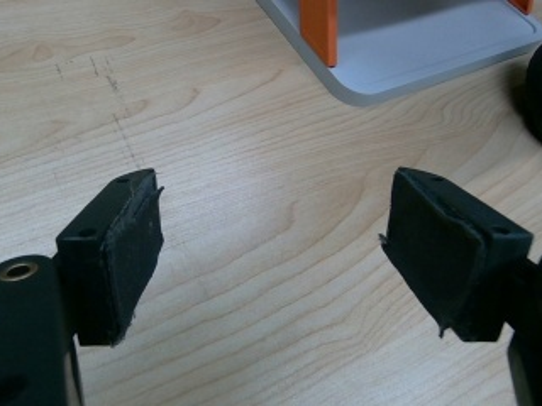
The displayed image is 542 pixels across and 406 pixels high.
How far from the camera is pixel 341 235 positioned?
0.671 feet

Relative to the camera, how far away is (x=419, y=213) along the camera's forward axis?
0.308 feet

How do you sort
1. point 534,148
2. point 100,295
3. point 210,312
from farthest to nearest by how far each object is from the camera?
point 534,148 > point 210,312 > point 100,295

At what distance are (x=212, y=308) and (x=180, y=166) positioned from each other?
81mm

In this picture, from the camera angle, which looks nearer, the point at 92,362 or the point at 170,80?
the point at 92,362

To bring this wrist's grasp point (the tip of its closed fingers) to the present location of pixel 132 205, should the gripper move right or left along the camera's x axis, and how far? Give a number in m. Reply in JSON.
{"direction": "left", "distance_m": 0.032}

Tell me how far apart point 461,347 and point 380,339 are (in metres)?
0.043

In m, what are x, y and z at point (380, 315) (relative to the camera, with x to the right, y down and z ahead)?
(0.054, 0.056, 0.187)

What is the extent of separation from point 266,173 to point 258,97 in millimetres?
60

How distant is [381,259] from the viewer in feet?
0.667

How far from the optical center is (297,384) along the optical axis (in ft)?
0.529

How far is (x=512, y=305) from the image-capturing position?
0.076 m

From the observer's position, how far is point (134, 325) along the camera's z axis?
15.7cm

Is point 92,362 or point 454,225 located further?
point 92,362

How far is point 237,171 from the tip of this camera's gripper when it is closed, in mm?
104

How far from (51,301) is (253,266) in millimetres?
128

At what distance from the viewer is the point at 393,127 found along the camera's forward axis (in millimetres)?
258

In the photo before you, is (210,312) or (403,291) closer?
(210,312)

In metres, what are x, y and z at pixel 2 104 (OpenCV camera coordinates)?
(-0.150, -0.055, 0.196)

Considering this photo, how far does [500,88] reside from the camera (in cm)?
31.1

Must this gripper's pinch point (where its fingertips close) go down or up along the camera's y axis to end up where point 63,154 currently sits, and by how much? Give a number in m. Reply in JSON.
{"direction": "up", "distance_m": 0.021}

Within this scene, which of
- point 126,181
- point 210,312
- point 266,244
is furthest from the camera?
point 266,244

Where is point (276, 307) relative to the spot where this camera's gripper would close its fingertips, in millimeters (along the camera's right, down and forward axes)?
(4, 54, 69)

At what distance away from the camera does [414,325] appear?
0.618 feet

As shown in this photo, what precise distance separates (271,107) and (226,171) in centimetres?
6.2

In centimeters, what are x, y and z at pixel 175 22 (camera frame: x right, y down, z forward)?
(-6.9, -13.0, 26.1)

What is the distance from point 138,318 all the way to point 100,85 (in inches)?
5.67
